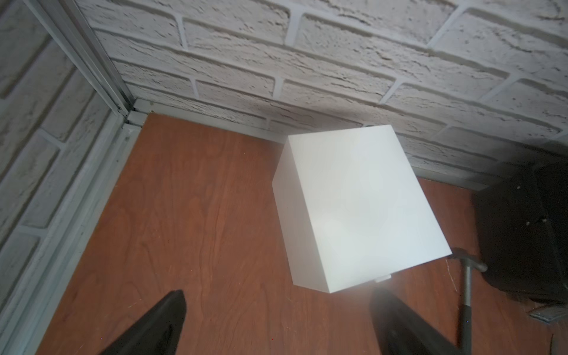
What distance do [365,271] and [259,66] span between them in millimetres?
301

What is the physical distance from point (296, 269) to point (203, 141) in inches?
10.81

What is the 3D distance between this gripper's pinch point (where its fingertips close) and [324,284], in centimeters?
13.6

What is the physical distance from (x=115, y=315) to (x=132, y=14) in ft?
1.255

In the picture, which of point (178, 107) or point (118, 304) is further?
point (178, 107)

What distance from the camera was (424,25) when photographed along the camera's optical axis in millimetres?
232

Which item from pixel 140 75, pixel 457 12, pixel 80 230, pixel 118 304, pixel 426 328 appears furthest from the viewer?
pixel 140 75

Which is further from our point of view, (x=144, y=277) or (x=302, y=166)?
(x=144, y=277)

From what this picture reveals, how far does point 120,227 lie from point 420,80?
0.500 metres

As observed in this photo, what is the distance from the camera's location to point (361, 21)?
23.7 cm

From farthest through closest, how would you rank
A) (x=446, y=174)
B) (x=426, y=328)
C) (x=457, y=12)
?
(x=446, y=174), (x=457, y=12), (x=426, y=328)

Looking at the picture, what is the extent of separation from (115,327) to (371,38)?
0.488 m

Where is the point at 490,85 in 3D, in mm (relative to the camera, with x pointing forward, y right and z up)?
(285, 302, 128)

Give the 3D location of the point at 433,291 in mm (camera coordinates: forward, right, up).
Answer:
(358, 277, -189)

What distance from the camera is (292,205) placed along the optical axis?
281mm

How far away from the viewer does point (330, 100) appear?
34.5 cm

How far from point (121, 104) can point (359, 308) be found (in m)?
0.544

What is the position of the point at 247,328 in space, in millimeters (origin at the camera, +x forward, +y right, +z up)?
(289, -48, -203)

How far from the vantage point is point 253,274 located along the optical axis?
0.316 m

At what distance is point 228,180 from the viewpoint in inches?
14.35

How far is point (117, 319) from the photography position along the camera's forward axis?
0.268 m

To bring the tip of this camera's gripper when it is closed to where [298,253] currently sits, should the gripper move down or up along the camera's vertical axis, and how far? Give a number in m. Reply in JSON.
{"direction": "down", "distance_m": 0.048}

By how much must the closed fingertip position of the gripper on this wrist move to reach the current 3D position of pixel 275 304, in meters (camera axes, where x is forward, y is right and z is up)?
(0.211, -0.008, -0.130)

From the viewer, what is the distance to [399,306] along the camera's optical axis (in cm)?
7.8

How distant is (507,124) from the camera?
0.339m

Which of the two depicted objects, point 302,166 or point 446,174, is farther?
point 446,174

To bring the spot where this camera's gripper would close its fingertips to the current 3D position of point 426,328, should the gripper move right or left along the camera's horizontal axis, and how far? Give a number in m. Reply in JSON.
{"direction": "right", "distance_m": 0.049}
